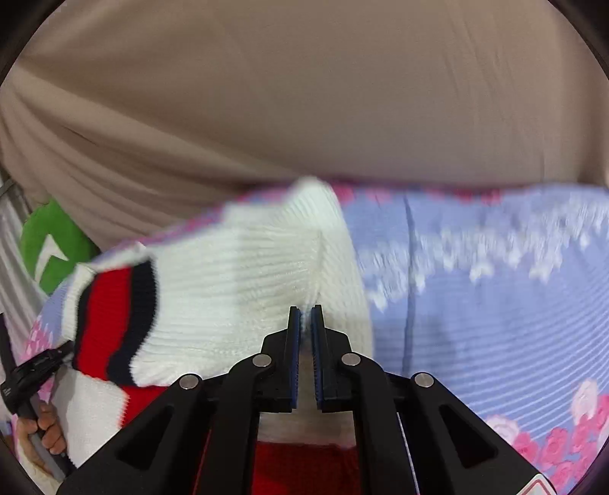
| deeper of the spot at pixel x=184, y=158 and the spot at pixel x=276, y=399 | The spot at pixel x=184, y=158. |
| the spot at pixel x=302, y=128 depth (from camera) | 201mm. |
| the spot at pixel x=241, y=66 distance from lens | 148mm. |
